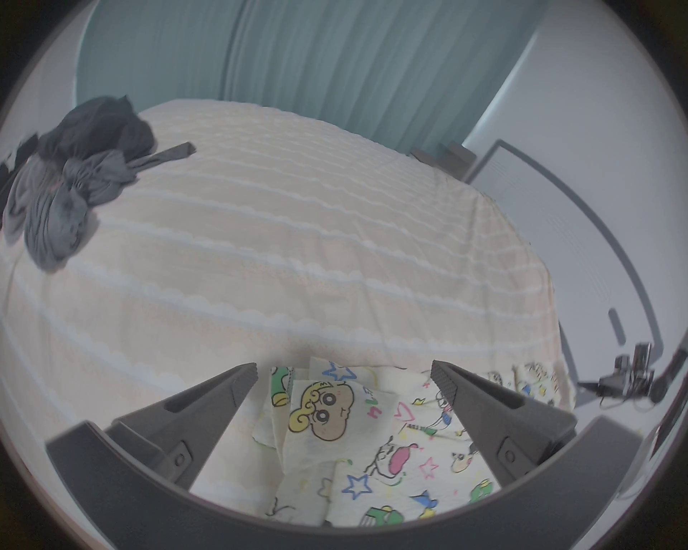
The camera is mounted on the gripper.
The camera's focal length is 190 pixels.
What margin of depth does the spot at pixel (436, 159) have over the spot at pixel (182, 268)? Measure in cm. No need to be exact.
119 centimetres
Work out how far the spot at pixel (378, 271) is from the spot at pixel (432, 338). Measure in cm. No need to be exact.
12 centimetres
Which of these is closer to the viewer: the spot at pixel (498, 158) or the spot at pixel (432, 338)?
The spot at pixel (432, 338)
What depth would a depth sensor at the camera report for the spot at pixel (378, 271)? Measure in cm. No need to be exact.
27 centimetres
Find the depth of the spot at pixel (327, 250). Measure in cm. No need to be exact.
26 centimetres
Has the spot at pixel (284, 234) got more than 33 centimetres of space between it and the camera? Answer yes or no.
No
